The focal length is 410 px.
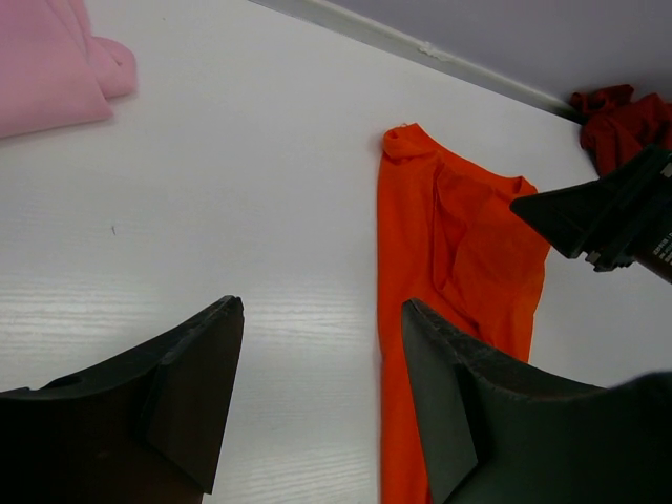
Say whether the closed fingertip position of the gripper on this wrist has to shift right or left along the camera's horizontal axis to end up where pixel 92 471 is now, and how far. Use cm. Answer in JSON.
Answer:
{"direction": "left", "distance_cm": 3.2}

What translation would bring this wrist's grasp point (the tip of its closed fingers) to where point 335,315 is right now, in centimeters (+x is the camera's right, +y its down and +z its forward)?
(0.3, 3.7, 22.8)

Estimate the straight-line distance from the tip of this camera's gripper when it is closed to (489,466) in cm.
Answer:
9.0

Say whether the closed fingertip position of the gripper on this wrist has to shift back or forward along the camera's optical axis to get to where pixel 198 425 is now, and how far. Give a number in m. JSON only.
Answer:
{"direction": "back", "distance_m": 0.046}

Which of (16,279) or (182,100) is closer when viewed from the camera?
(16,279)

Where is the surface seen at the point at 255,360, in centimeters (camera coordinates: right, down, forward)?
(-6.8, 8.4, 33.8)

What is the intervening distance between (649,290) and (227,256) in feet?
2.079

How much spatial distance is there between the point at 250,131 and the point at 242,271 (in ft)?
0.421

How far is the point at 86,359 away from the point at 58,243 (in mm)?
85

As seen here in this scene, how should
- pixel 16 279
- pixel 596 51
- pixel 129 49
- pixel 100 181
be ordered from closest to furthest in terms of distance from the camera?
pixel 16 279
pixel 100 181
pixel 129 49
pixel 596 51

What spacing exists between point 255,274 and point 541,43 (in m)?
0.447

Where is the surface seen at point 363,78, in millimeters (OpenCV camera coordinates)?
(27, -194, 441)

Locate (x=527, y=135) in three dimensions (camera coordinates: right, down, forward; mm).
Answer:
(255, -165, 551)

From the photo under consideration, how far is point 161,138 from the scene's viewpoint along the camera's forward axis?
0.335 meters

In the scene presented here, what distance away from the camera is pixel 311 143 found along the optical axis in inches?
15.66

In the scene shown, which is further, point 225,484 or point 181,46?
point 181,46

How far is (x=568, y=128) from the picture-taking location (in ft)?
1.963

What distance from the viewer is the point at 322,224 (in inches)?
15.27

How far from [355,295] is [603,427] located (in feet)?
1.144

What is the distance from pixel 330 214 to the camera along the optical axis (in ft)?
1.290

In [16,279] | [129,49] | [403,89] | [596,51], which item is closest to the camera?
[16,279]

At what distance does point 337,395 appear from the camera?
0.365 meters

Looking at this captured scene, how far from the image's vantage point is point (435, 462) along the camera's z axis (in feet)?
0.334

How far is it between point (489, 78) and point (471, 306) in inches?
12.72

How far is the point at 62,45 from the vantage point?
0.284 metres

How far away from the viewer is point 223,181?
0.352 metres

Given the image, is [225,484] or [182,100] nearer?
[225,484]
